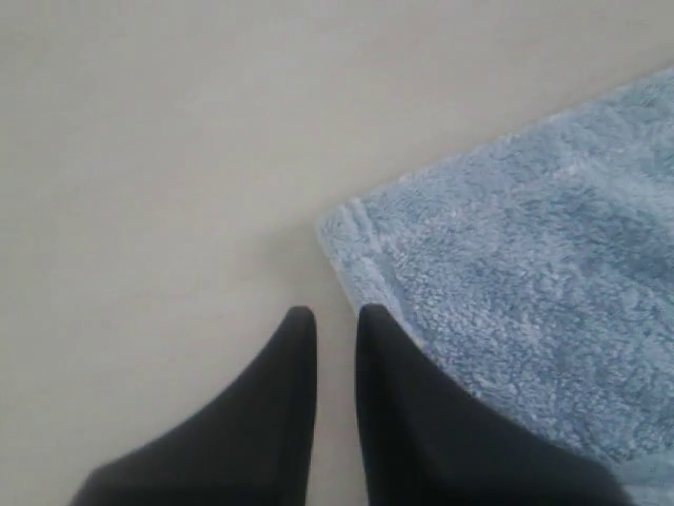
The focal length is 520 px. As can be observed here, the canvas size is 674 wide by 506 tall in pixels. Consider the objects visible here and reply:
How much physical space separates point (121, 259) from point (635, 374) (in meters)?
0.207

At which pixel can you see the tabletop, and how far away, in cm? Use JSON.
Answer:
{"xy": [159, 158], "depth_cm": 22.8}

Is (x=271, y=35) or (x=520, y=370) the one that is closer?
(x=520, y=370)

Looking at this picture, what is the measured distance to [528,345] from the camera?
19.7 centimetres

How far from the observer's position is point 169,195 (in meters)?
0.225

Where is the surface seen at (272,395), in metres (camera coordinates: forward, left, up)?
(0.077, 0.009, -0.025)

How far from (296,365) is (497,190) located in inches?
5.78

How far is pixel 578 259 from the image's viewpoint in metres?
0.201

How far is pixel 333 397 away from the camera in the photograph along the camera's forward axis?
200 mm

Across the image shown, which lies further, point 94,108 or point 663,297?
point 94,108

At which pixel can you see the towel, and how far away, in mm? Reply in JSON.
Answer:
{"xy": [527, 274], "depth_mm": 202}

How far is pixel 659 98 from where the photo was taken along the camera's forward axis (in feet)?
0.687

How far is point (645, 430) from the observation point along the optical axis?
0.187m

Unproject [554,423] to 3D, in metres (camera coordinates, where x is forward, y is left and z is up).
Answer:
(0.190, -0.080, -0.070)

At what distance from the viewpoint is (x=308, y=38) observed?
0.232 m

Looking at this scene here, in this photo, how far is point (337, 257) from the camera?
21.0cm

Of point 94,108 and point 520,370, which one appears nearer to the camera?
point 520,370

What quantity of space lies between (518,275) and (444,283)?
28 mm

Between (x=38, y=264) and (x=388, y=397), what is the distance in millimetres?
201
